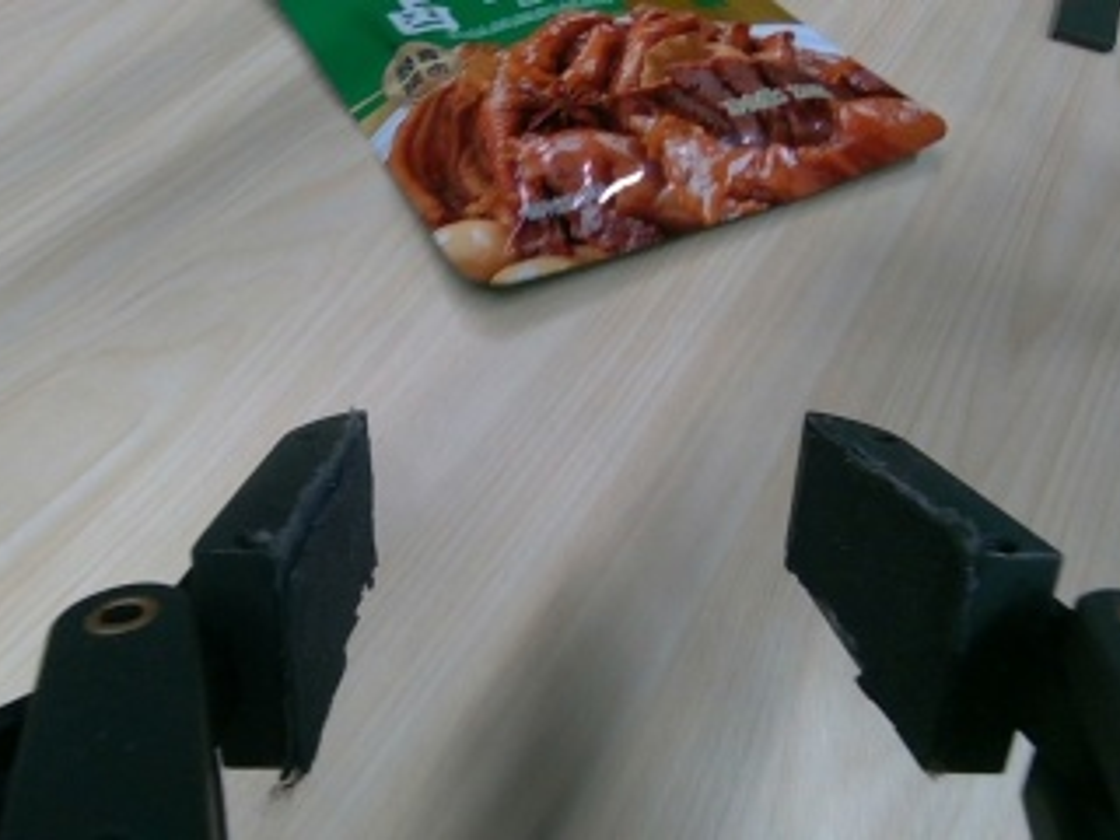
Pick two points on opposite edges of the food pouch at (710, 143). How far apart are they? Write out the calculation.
True size ≈ 16.8 cm
Opposite edges: (372, 143), (932, 143)
Size in the image = 932 - 372 = 560 px
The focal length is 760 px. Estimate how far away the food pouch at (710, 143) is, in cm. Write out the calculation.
Depth = focal length × true size / size in the image = 760 × 16.8 / 560 = 22.8 cm
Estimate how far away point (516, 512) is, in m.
0.16
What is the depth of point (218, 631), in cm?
6.9
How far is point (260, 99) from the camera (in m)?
0.24
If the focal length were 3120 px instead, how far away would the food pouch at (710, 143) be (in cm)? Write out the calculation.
Depth = focal length × true size / size in the image = 3120 × 16.8 / 560 = 93.6 cm
